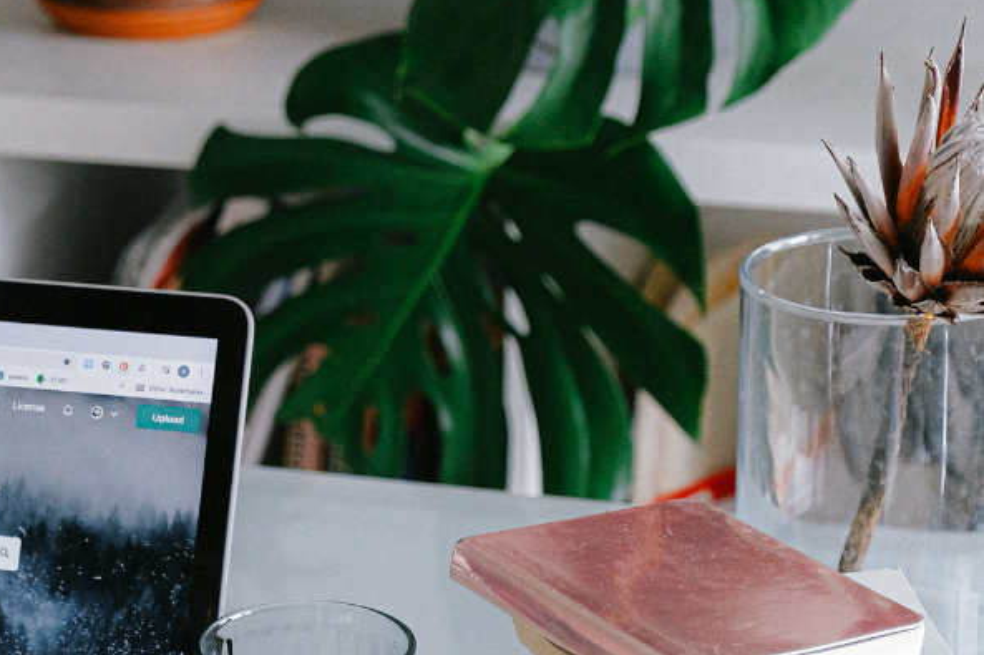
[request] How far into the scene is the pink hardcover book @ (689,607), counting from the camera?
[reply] About 86.7 cm
